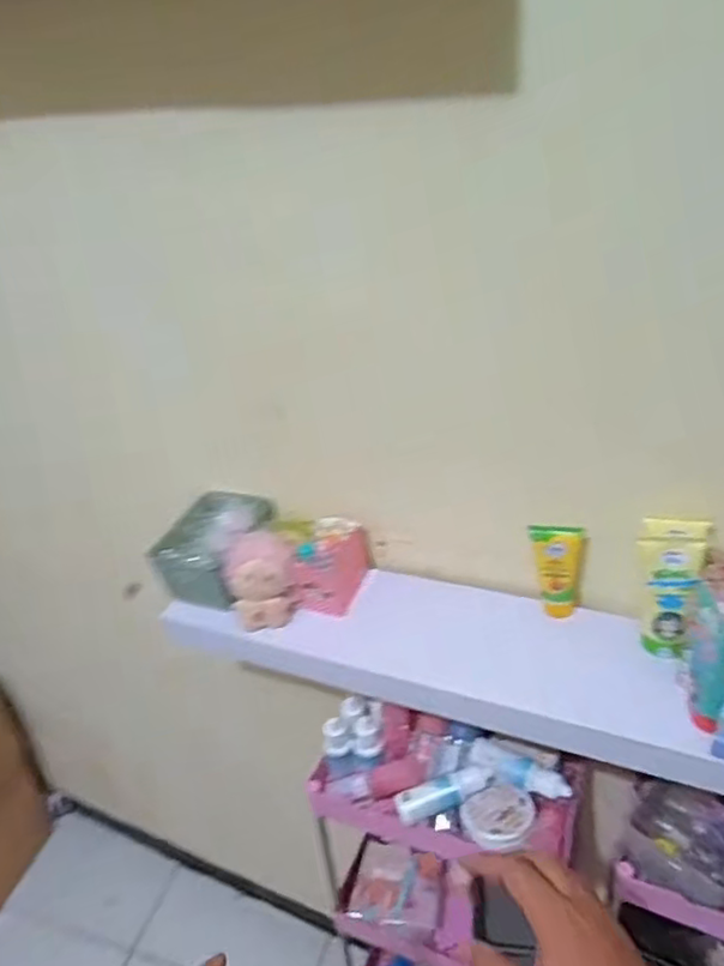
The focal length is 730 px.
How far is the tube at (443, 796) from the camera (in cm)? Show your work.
Edge pixels: (396, 813), (492, 772)
Real size ≈ 11.5 cm
Size in pixels = √((492 - 396)² + (813 - 772)²) = 104 px
Distance from the camera = focal length · real size / size in pixels = 730 · 11.5 / 104 = 80.7 cm
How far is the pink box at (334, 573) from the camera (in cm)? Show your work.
Edge pixels: (334, 517), (334, 616)
Real size ≈ 11.9 cm
Size in pixels = 616 - 517 = 99 px
Distance from the camera = focal length · real size / size in pixels = 730 · 11.9 / 99 = 87.7 cm
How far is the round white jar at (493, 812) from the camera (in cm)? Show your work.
Edge pixels: (458, 814), (536, 814)
Real size ≈ 8.6 cm
Size in pixels = 536 - 458 = 78 px
Distance from the camera = focal length · real size / size in pixels = 730 · 8.6 / 78 = 80.5 cm
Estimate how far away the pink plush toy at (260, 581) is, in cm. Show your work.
Edge pixels: (260, 529), (260, 629)
Real size ≈ 11.9 cm
Size in pixels = 629 - 529 = 100 px
Distance from the camera = focal length · real size / size in pixels = 730 · 11.9 / 100 = 86.9 cm
